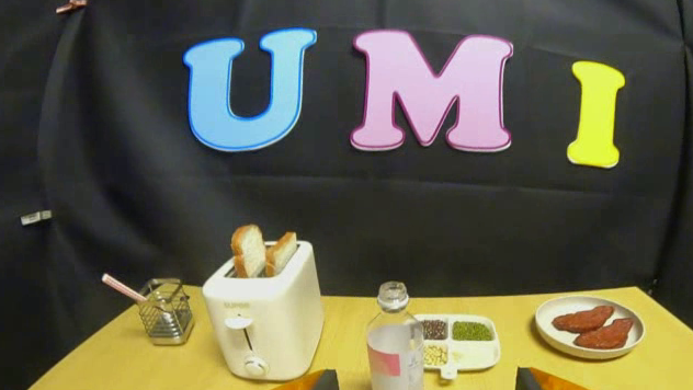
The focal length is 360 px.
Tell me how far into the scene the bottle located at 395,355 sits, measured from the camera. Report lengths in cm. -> Roughly 30.8 cm.
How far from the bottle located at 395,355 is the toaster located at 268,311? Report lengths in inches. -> Roughly 6.6 in.
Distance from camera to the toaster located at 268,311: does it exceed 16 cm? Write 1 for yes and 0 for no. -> 1
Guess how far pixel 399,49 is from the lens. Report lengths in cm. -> Roughly 70.4 cm.
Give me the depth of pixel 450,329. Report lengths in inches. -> About 20.3 in from the camera.
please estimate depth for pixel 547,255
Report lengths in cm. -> It's about 74.7 cm away.
